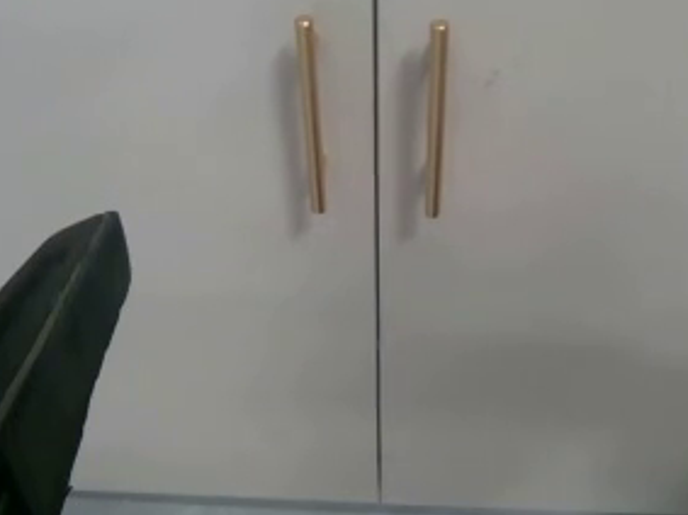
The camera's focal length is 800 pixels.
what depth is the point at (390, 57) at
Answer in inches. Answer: roughly 18.7 inches
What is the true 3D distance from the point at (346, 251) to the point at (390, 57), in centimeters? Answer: roughly 16.6 centimeters
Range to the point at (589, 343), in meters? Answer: roughly 0.642 meters
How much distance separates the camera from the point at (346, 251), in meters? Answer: roughly 0.592 meters
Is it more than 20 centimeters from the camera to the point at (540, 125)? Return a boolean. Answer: true
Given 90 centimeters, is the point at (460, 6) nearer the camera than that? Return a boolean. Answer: true
